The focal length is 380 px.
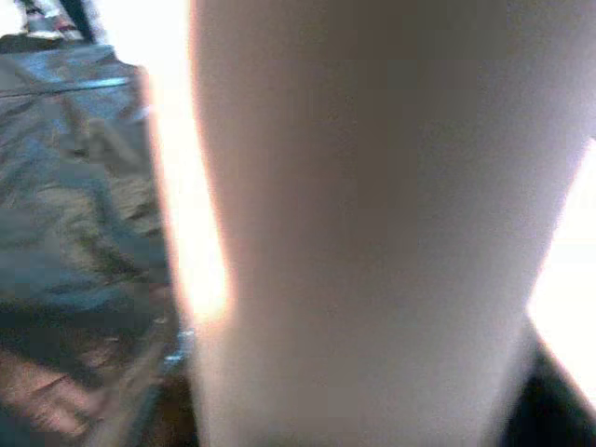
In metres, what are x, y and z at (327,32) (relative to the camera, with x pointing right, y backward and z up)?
(0.003, -0.037, 0.019)

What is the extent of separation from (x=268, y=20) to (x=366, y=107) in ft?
0.04

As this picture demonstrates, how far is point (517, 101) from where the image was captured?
40 millimetres

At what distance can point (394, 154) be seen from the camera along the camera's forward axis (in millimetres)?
41

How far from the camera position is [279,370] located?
56 millimetres

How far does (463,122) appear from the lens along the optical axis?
0.135 ft

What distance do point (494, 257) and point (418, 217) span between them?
0.01m

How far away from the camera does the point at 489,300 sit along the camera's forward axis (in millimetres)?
50

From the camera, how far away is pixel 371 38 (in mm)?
37

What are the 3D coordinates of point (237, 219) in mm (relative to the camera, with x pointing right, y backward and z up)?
(-8, -49, 0)

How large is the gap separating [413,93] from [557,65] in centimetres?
1.5

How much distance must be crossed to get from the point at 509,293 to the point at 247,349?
38 mm

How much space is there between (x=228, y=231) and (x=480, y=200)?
3.2 centimetres

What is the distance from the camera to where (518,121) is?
0.136 feet

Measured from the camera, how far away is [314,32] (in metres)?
0.04

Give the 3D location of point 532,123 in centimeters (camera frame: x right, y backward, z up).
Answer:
(2.6, -4.2, 1.1)

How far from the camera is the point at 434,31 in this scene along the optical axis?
0.121 feet
